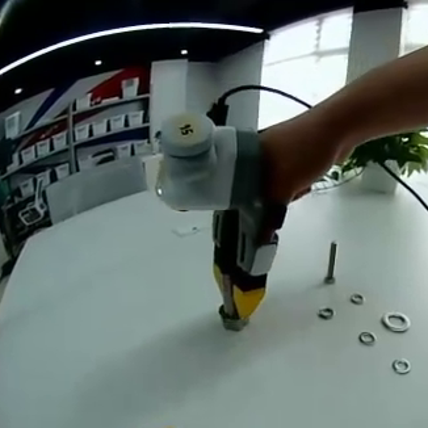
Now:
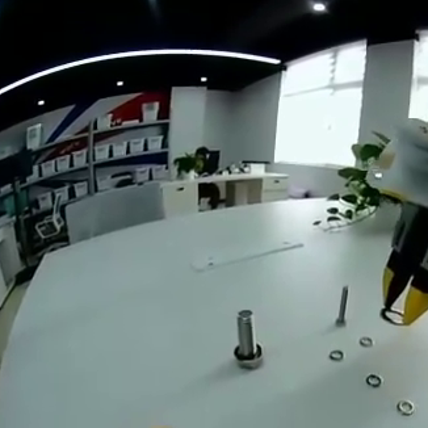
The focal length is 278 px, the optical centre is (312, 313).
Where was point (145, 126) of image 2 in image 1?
[125, 103]
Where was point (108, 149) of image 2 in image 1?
[88, 128]
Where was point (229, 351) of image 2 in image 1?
[213, 312]
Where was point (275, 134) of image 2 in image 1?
[258, 103]
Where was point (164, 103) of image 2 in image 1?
[144, 78]
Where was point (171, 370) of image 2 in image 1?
[155, 339]
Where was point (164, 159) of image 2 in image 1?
[146, 134]
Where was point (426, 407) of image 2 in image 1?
[421, 367]
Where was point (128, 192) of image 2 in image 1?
[109, 168]
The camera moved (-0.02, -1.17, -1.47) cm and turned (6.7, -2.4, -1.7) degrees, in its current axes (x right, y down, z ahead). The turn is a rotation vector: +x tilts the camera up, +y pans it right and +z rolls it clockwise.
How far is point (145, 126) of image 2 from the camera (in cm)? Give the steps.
In image 1: (125, 103)
Lens distortion: too large to triangulate
Depth ≈ 310.1 cm
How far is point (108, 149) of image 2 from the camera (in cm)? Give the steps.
In image 1: (88, 128)
Lens distortion: too large to triangulate
Depth ≈ 292.3 cm
